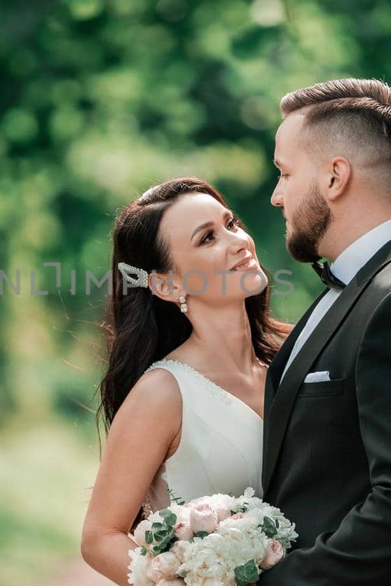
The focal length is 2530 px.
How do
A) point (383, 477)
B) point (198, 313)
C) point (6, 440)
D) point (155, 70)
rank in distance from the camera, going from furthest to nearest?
point (6, 440) > point (155, 70) > point (198, 313) > point (383, 477)

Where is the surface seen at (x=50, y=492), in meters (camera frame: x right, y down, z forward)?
(-2.04, 2.81, 35.57)

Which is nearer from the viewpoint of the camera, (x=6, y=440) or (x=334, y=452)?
(x=334, y=452)

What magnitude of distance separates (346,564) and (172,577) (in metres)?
0.59

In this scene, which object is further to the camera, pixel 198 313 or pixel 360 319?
pixel 198 313

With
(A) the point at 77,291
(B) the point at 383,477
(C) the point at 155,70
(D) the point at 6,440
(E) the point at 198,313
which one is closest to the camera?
(B) the point at 383,477

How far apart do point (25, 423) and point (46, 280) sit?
14.9 metres

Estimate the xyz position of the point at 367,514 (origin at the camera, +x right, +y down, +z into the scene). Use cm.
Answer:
(36, 46, 526)

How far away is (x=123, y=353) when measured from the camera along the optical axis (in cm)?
748

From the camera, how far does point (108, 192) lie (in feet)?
84.1

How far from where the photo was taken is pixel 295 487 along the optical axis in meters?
5.83

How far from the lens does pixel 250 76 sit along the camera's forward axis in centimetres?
1910

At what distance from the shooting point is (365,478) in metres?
5.62

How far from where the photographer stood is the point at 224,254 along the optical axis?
707 centimetres

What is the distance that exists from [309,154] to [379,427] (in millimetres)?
884

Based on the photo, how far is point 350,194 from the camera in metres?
5.90

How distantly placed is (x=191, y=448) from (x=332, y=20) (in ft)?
36.0

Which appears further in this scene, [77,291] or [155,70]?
[77,291]

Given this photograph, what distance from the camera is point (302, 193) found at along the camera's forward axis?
19.6 feet

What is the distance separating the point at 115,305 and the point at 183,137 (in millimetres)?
14280

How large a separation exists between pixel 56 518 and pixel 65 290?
5.44 m

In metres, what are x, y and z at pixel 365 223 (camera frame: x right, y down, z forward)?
(0.40, -0.16, 5.93)

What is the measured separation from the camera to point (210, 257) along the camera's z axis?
7.07 metres
